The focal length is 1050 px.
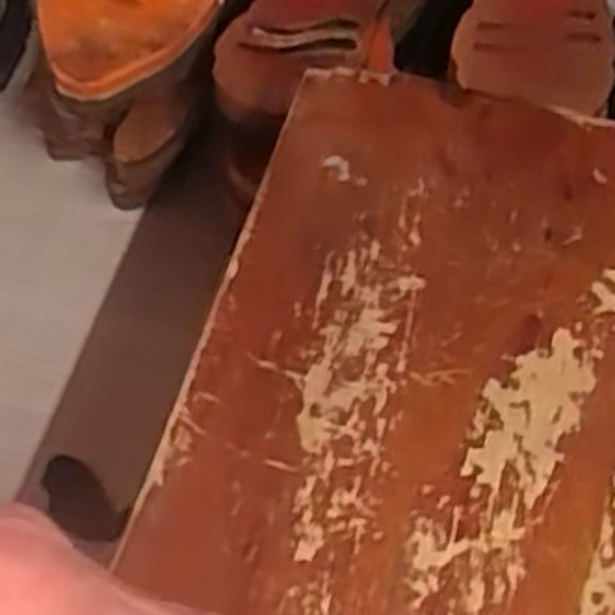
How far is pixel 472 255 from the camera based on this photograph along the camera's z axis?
43.8cm

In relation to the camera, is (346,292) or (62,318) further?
(62,318)

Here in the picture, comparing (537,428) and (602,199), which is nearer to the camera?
(537,428)

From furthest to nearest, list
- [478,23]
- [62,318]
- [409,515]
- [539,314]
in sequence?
[62,318] > [478,23] > [539,314] > [409,515]

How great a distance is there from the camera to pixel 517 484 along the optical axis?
1.273ft

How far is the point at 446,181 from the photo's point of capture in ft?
1.506

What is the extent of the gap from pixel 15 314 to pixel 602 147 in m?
0.373

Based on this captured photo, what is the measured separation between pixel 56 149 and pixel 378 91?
0.295m

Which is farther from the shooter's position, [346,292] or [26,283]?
[26,283]

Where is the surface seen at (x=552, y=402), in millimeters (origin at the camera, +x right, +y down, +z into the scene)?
(96, 37, 406)

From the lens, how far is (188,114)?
68.1 centimetres

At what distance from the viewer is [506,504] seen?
383 millimetres

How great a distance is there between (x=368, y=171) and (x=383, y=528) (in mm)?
163

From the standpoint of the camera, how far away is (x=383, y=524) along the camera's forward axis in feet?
1.246

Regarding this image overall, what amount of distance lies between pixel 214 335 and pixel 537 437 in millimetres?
132

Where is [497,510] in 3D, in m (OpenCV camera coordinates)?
(0.069, 0.074, 0.382)

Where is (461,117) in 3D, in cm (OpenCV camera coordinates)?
(7.2, -8.8, 48.5)

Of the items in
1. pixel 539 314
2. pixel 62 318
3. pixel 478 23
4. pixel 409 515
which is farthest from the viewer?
pixel 62 318

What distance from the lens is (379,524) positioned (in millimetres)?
380

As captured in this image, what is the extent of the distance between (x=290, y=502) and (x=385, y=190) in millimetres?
148

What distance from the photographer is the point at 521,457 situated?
1.289ft

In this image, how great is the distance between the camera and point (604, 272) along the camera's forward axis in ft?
1.430

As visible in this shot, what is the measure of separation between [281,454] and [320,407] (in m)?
0.024
